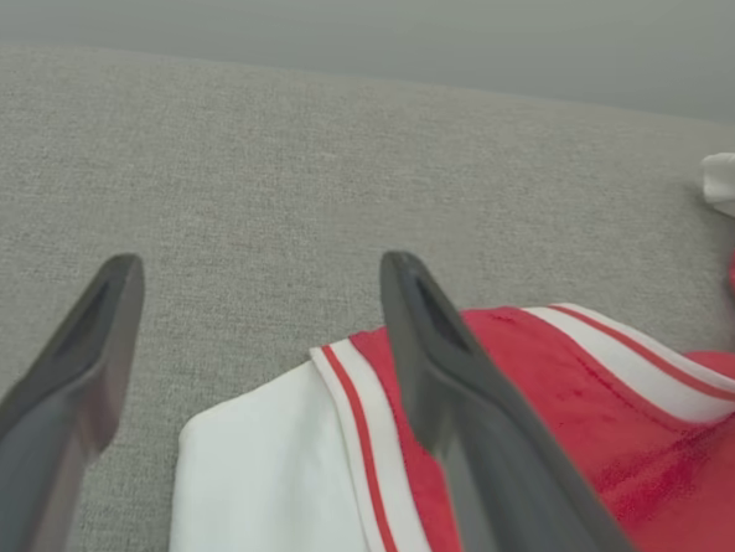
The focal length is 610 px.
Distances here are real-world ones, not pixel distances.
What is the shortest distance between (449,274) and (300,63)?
445 millimetres

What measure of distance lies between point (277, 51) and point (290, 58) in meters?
0.02

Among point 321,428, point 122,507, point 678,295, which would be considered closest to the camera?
point 122,507

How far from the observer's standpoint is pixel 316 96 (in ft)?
1.26

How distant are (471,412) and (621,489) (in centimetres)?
16.6

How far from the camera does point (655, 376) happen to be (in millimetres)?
220

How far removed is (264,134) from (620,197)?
0.20 m

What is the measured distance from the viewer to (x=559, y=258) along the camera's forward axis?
0.30 meters

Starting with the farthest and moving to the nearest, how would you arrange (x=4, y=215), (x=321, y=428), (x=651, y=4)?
(x=651, y=4), (x=4, y=215), (x=321, y=428)

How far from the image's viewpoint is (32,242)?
0.24 metres

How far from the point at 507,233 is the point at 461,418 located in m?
0.24

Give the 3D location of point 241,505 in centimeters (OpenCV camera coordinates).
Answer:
(-3.7, 6.8, 18.1)

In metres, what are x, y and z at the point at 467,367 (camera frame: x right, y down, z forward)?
(0.012, 0.012, 0.084)

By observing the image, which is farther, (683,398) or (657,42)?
(657,42)

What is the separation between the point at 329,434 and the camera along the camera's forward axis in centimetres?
20.1

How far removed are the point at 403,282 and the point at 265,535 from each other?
118 millimetres

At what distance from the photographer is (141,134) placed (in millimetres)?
306

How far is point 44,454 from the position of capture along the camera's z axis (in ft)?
0.21

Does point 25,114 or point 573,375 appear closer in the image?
point 573,375

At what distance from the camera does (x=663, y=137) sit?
1.463ft

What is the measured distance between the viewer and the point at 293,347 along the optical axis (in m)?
0.23

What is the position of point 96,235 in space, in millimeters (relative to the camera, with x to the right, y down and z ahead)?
(-117, -17, 247)

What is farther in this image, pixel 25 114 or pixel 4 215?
pixel 25 114
